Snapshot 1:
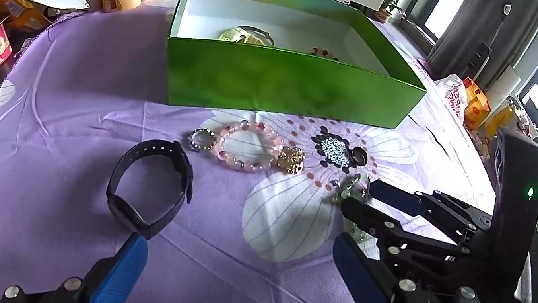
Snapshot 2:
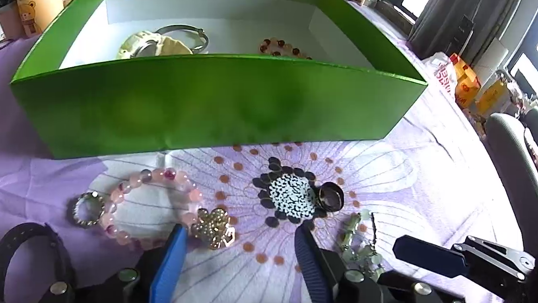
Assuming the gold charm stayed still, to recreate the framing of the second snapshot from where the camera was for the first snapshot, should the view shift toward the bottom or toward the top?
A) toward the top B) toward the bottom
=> A
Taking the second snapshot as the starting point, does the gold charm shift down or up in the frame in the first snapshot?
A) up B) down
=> A
